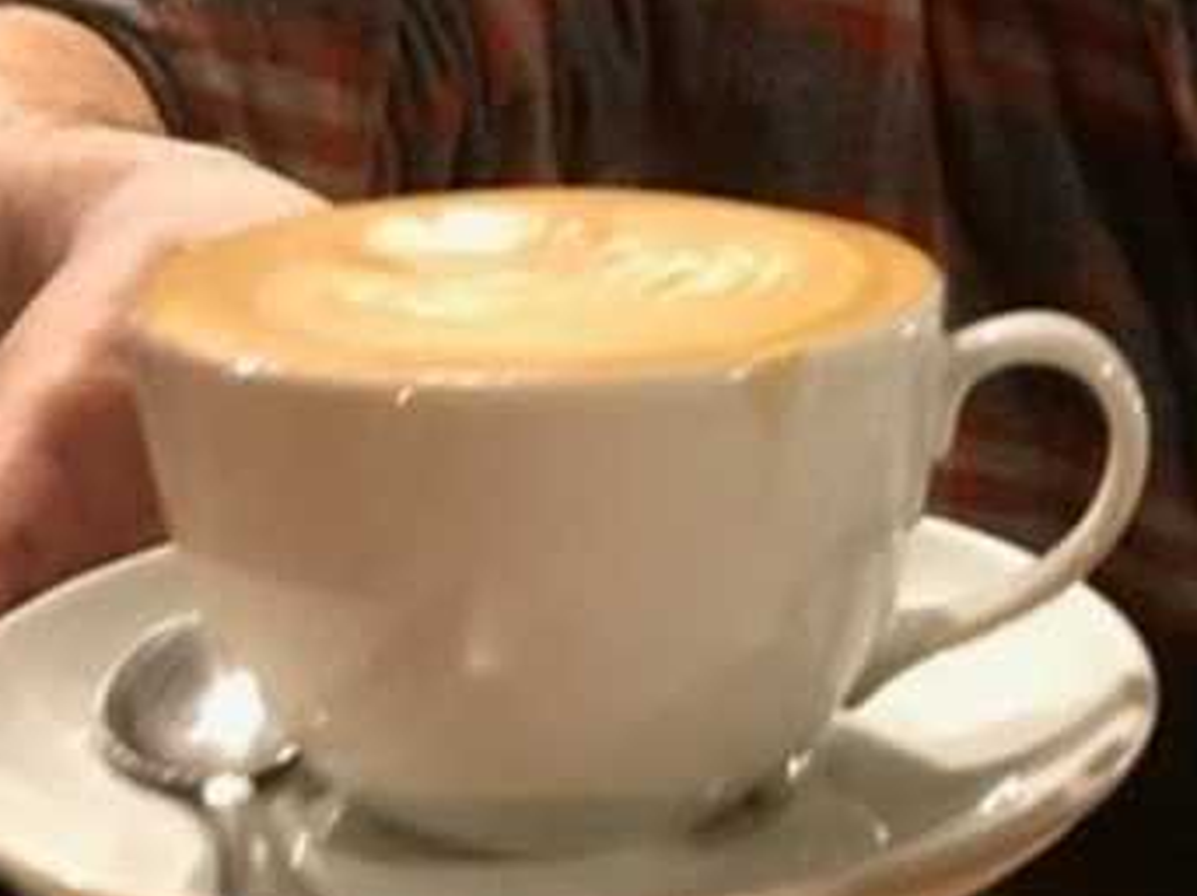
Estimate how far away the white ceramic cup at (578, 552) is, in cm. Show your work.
Endpoints: (169, 540), (1146, 463)
True size ≈ 16.8 cm
Size in pixels = √((1146 − 169)² + (540 − 463)²) = 980 px
Focal length ≈ 2840 px
Distance from the camera = focal length × true size ÷ size in pixels = 2840 × 16.8 ÷ 980 = 48.7 cm
